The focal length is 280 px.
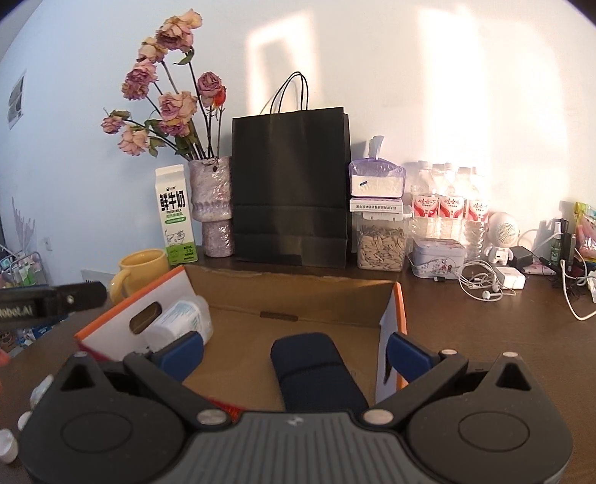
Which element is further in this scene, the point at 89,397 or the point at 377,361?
the point at 377,361

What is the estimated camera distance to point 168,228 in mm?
616

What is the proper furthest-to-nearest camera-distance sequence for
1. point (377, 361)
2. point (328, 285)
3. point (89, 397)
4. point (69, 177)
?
point (69, 177) > point (328, 285) > point (377, 361) > point (89, 397)

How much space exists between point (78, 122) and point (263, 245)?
103.1 centimetres

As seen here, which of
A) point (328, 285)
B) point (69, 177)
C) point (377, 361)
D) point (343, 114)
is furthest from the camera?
point (69, 177)

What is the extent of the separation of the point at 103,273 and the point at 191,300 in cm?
100.3

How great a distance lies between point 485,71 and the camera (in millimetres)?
469

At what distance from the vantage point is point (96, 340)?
0.828 feet

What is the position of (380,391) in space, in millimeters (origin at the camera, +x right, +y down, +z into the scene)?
(81, 145, 241)

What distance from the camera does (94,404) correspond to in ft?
0.15

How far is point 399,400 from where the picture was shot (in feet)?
0.19

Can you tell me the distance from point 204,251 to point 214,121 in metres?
0.34

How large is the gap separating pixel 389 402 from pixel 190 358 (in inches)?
3.33

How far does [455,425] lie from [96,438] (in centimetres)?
7.6

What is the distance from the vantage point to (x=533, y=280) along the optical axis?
47.1cm

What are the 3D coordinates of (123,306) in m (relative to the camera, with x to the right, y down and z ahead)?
(-0.224, 0.078, 0.307)

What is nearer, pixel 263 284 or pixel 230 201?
pixel 263 284

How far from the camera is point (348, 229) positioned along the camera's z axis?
574 millimetres

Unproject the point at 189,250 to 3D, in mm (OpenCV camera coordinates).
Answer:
(-262, 18, 648)

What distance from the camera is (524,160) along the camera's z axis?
1.645 ft

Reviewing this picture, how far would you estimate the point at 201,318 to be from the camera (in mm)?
322

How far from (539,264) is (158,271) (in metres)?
0.85

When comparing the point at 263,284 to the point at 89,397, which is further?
the point at 263,284
